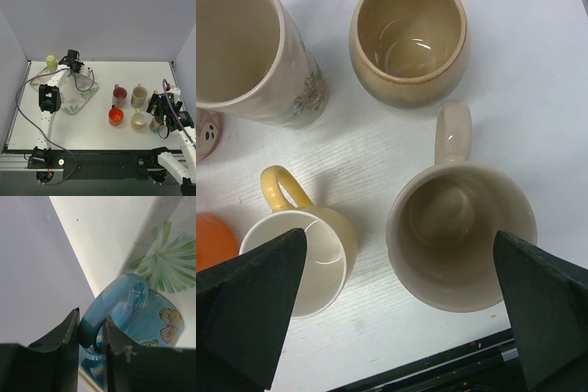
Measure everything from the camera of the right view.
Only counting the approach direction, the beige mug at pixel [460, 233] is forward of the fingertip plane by 9.9 centimeters.
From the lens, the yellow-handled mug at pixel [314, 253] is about 33.3 centimeters away.
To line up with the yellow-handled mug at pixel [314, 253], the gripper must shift left.
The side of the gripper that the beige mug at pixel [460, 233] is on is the right.
